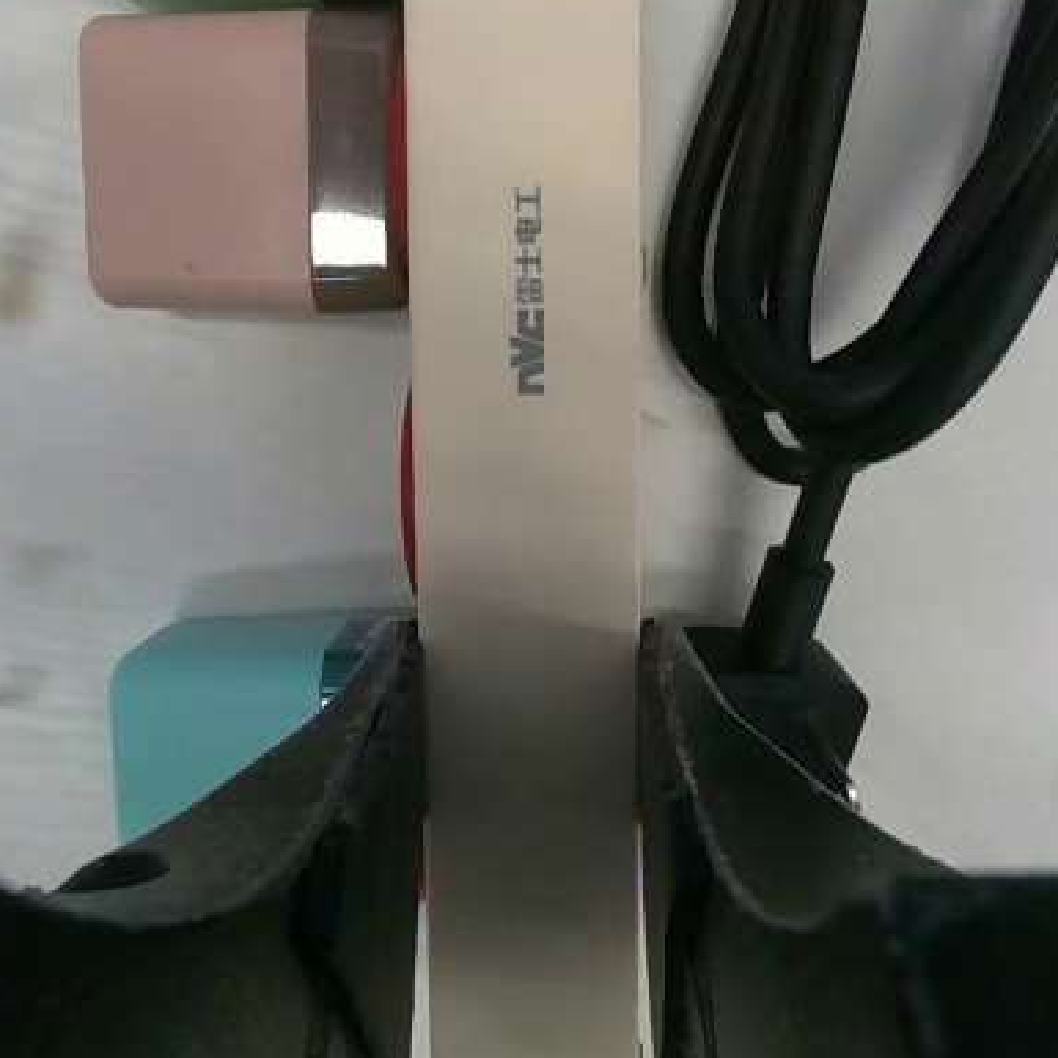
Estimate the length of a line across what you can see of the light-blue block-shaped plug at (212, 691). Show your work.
Actual size ~ 3.8 cm
Endpoints: (114, 759), (329, 611)
Size in the image = sqrt((329 - 114)**2 + (759 - 611)**2) = 261 px
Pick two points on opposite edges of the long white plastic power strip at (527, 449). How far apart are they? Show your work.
Actual size ~ 2.7 cm
Endpoints: (416, 451), (636, 449)
Size in the image = sqrt((636 - 416)**2 + (451 - 449)**2) = 220 px
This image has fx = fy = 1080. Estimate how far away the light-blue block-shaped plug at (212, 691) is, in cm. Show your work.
Distance = focal length * actual size / size in the image = 1080 * 3.8 / 261 = 15.7 cm
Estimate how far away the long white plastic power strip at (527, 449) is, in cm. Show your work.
Distance = focal length * actual size / size in the image = 1080 * 2.7 / 220 = 13.3 cm
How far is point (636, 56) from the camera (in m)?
0.125
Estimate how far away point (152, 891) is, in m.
0.065
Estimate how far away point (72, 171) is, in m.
0.164
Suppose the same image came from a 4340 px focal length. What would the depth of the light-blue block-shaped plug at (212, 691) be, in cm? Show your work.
Distance = focal length * actual size / size in the image = 4340 * 3.8 / 261 = 63.2 cm
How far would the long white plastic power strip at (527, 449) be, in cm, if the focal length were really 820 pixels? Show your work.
Distance = focal length * actual size / size in the image = 820 * 2.7 / 220 = 10.1 cm
